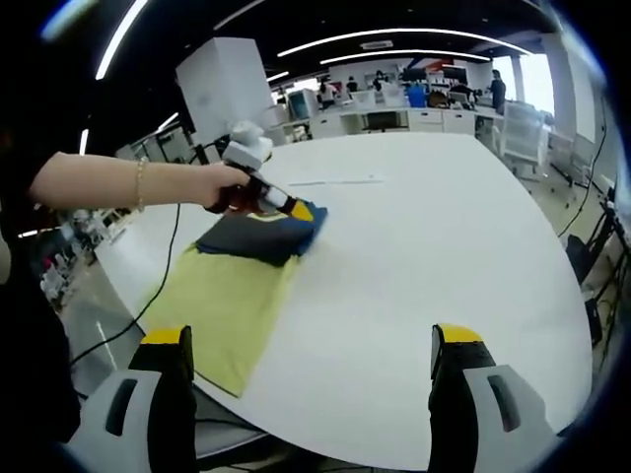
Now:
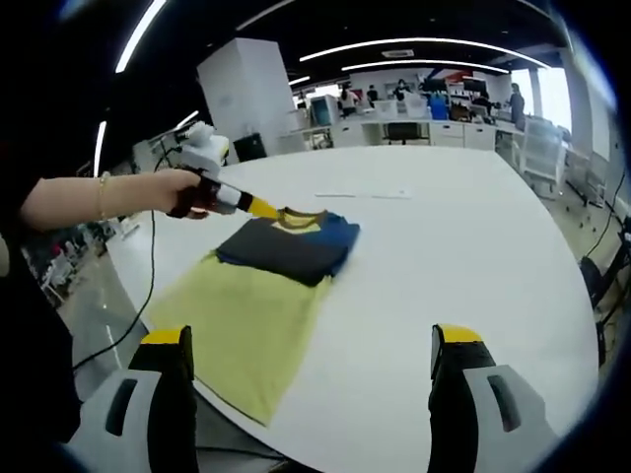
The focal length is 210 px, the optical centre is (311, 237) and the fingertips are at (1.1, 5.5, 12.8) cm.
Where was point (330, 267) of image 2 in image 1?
[297, 248]
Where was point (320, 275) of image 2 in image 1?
[287, 255]
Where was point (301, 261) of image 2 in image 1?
[270, 245]
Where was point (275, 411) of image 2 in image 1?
[247, 384]
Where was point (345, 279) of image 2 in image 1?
[313, 259]
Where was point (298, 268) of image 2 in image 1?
[267, 251]
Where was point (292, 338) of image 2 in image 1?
[260, 315]
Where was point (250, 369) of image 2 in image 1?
[225, 345]
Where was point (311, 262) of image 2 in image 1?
[279, 245]
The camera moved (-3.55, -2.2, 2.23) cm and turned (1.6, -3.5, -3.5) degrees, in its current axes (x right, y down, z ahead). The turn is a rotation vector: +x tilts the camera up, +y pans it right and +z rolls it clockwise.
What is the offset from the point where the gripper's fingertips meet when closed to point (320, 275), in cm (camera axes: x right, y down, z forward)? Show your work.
Same point in image 1: (287, 255)
Lens distortion: small
Without the rotation = (287, 255) rotated by (-1.6, 3.5, 3.5) degrees = (299, 260)
Shift in x = 299 - 320 = -21 px
Pixels from centre = 299 - 311 = -12 px
Depth = (focal length * move right - pixels from centre * move ahead) / shift = (210 * (-3.55) - (-12) * 2.23) / (-21) = (-745.5 - (-26.76)) / (-21) = -718.74 / (-21) = 34.2 cm
Right of the camera: about 1.6 cm
Down from the camera: about 6.3 cm
Offset = (right, down, depth) - fingertips = (1.6, 6.3, 34.2) - (1.1, 5.5, 12.8) = (0.5, 0.8, 21.4) cm
Would closing now pinch that exact spot? no
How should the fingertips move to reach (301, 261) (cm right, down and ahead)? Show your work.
Same point in image 1: (270, 245)
Lens distortion: small
Without the rotation = (270, 245) rotated by (-1.6, 3.5, 3.5) degrees = (283, 249)
Shift in x = 283 - 301 = -18 px
Pixels from centre = 283 - 311 = -28 px
Depth = (focal length * move right - pixels from centre * move ahead) / shift = (210 * (-3.55) - (-28) * 2.23) / (-18) = (-745.5 - (-62.44)) / (-18) = -683.06 / (-18) = 37.9 cm
Right of the camera: about -1.9 cm
Down from the camera: about 4.5 cm
Offset = (right, down, depth) - fingertips = (-1.9, 4.5, 37.9) - (1.1, 5.5, 12.8) = (-3.0, -1.0, 25.1) cm
Would closing now pinch that exact spot? no
